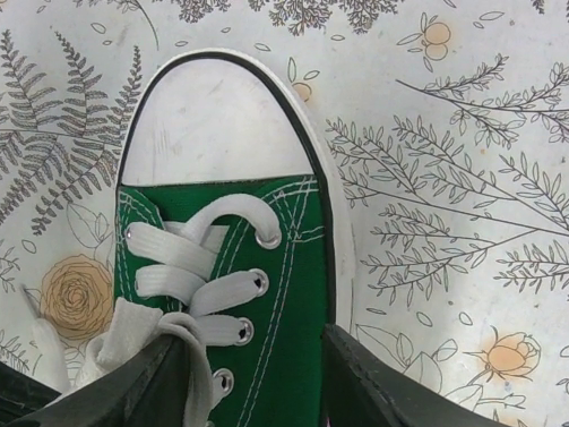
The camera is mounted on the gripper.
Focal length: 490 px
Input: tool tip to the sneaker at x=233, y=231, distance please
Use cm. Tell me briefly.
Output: Distance is 3.9 centimeters.
